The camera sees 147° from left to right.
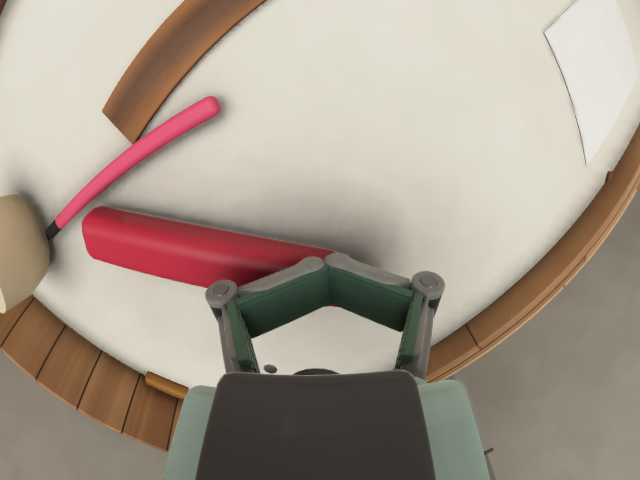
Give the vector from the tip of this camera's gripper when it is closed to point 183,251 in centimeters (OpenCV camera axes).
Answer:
(-7.3, -0.5, -2.1)

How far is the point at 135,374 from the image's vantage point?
22.9cm

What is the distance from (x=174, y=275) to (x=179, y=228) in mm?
26

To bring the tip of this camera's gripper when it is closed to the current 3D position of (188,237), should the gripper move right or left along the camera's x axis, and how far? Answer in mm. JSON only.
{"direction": "left", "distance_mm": 71}

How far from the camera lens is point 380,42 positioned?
0.092 m

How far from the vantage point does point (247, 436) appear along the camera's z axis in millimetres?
25

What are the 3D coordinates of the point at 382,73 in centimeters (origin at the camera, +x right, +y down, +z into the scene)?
(3.0, -8.1, 10.1)

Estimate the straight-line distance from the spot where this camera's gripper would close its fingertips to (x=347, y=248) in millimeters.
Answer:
23

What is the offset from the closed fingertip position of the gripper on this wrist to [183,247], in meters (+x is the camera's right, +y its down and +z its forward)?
(-0.073, -0.007, -0.021)

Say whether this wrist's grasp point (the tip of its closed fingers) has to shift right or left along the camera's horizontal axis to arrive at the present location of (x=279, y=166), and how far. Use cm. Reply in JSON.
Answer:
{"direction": "left", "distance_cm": 2.3}

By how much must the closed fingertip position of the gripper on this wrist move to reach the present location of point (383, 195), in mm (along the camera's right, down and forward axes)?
(33, -36, 0)

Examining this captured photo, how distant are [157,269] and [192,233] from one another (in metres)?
0.031

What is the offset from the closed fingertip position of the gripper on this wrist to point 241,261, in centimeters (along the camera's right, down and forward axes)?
(-4.2, 0.0, -1.5)

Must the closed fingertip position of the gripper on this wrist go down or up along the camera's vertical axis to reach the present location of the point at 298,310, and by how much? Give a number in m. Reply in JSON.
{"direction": "down", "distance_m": 0.022}

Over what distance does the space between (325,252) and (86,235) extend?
0.147 metres

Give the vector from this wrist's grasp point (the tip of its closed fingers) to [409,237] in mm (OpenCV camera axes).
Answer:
(54, -12, 17)

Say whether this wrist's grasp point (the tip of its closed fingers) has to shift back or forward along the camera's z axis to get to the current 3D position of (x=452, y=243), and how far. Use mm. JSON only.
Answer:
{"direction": "forward", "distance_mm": 23}

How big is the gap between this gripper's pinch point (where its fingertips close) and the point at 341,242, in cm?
2.0

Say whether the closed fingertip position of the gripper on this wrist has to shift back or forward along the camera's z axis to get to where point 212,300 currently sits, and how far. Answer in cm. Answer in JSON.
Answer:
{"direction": "back", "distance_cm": 4.1}

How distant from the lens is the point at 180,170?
11.8cm
